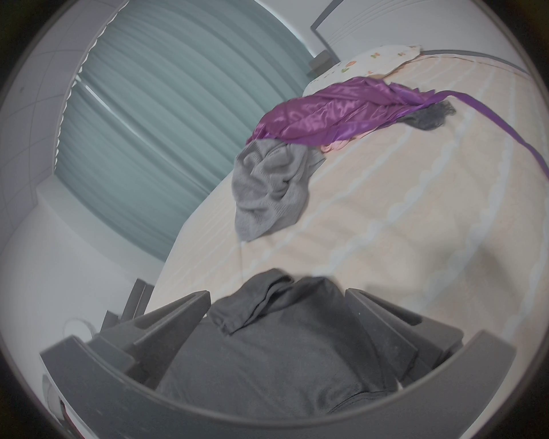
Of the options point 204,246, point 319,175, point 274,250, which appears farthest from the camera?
point 204,246

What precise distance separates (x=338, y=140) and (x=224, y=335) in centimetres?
38.9

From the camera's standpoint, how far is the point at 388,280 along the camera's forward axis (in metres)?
0.10

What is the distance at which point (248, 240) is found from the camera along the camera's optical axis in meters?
0.28

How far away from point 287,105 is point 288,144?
0.11 m

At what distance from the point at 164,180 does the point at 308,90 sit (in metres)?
1.59

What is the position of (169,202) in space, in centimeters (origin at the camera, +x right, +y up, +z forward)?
(-122.4, 20.4, 152.0)

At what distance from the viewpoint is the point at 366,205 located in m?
0.16

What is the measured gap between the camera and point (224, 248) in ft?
1.13

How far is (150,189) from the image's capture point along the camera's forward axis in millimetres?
1383

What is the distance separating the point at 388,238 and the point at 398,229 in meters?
0.01

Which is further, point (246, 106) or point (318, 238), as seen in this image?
point (246, 106)

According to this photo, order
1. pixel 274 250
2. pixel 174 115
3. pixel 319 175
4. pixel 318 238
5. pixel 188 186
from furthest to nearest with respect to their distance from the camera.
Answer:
1. pixel 188 186
2. pixel 174 115
3. pixel 319 175
4. pixel 274 250
5. pixel 318 238

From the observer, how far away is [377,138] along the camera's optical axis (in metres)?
0.20

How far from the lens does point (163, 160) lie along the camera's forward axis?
4.058ft

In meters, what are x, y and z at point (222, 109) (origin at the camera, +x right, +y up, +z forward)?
(-0.451, 0.971, 1.082)

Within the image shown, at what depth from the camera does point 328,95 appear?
23.9 cm

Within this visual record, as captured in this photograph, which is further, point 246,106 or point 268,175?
point 246,106

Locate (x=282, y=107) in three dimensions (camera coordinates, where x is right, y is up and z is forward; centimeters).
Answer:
(1.8, 24.3, 27.6)

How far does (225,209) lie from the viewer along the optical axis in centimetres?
54.3

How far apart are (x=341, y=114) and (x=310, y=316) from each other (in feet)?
1.09

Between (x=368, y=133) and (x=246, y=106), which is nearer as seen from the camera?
(x=368, y=133)

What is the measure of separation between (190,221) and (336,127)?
1.20m
